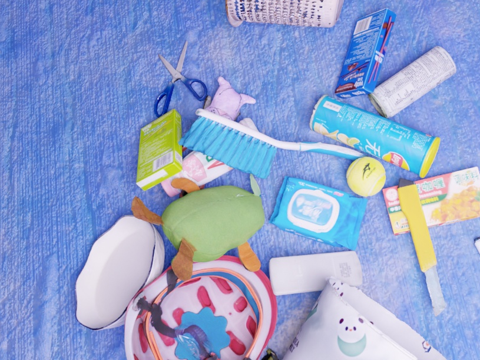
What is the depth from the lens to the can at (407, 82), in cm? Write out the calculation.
Opposite edges: (375, 108), (450, 56)
Real size parallel to the image plane: about 15.8 cm
Apparent size = sqrt((450 - 375)^2 + (108 - 56)^2) = 91 px
Focal length: about 540 px
Distance = focal length * real size / apparent size = 540 * 15.8 / 91 = 93.8 cm
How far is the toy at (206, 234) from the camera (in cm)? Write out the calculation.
Opposite edges: (132, 212), (264, 212)
Real size parallel to the image plane: about 21.3 cm
Apparent size = 264 - 132 = 132 px
Distance = focal length * real size / apparent size = 540 * 21.3 / 132 = 87.1 cm
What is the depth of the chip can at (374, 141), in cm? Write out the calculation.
Opposite edges: (312, 112), (434, 158)
Real size parallel to the image plane: about 22.2 cm
Apparent size = sqrt((434 - 312)^2 + (158 - 112)^2) = 130 px
Distance = focal length * real size / apparent size = 540 * 22.2 / 130 = 92.2 cm
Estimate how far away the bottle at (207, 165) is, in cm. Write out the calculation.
Opposite edges: (163, 190), (257, 130)
Real size parallel to the image plane: about 20.1 cm
Apparent size = sqrt((257 - 163)^2 + (190 - 130)^2) = 112 px
Distance = focal length * real size / apparent size = 540 * 20.1 / 112 = 96.9 cm
